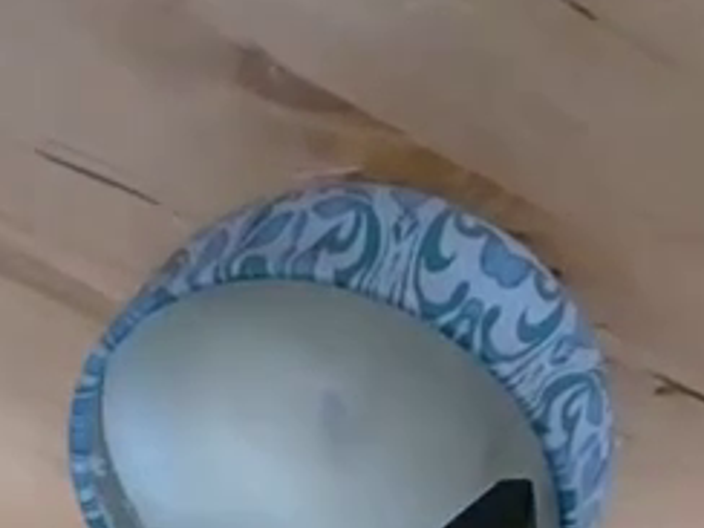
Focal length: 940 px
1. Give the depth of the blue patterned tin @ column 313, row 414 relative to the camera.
0.115 m
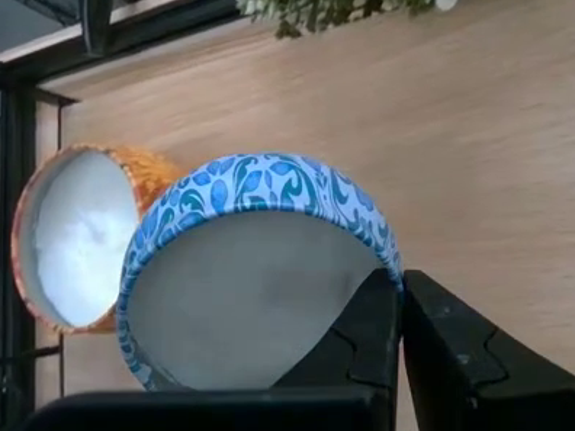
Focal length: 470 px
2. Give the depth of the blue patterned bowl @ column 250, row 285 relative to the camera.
0.112 m
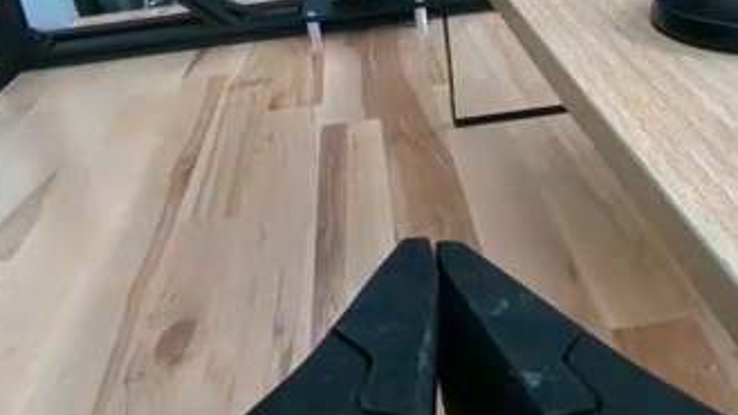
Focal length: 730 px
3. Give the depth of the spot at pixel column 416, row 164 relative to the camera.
0.472 m
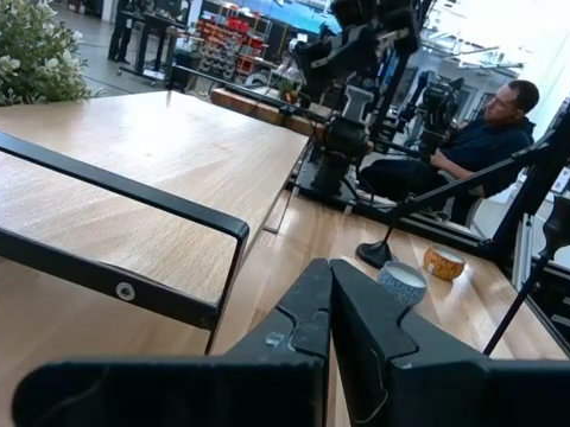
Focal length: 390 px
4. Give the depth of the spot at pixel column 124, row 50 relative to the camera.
3.364 m
